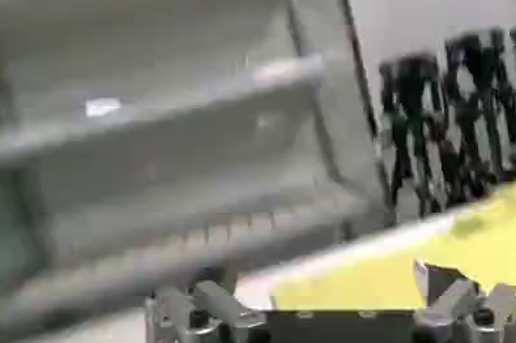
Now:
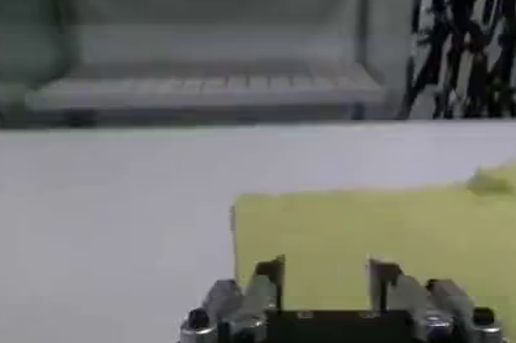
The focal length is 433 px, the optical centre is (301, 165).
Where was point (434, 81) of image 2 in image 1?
[409, 176]
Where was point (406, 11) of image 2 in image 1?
[362, 120]
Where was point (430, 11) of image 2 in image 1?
[383, 114]
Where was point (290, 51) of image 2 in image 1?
[263, 186]
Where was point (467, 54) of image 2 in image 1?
[431, 143]
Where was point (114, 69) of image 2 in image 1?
[90, 253]
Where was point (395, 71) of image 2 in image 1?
[369, 177]
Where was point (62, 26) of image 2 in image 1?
[32, 224]
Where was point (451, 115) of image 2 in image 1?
[436, 204]
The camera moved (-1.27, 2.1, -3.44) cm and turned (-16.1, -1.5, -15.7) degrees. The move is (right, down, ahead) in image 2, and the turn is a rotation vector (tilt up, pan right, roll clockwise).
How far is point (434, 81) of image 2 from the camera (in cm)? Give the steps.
Same point in image 1: (409, 176)
Lens distortion: small
With the camera's turn undone = (409, 176) rotated by (16.1, 1.5, 15.7) degrees = (433, 85)
Parallax in y = 85 - 81 = 4 px, too small to triangulate
Estimated depth ≈ 142.2 cm
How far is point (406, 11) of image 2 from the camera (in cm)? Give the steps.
Same point in image 1: (362, 120)
Lens distortion: small
With the camera's turn undone = (362, 120) rotated by (16.1, 1.5, 15.7) degrees = (406, 13)
Parallax in y = 13 - 11 = 2 px, too small to triangulate
Estimated depth ≈ 99.0 cm
